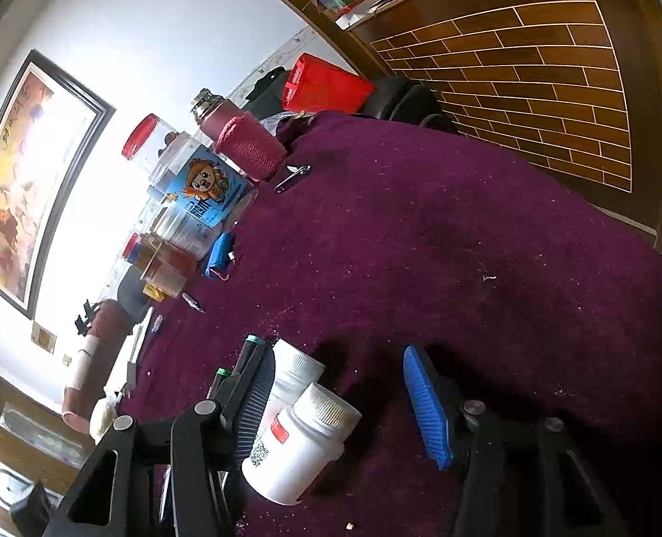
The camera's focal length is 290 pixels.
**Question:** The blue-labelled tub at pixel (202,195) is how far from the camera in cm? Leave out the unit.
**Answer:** 38.5

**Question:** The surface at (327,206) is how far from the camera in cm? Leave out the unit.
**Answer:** 25.0

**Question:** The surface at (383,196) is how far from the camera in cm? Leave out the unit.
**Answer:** 19.3

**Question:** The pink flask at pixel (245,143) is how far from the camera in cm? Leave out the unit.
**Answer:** 39.5

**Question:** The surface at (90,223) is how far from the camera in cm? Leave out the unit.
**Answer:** 141.8

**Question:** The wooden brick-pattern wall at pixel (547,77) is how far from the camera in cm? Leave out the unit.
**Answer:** 41.6

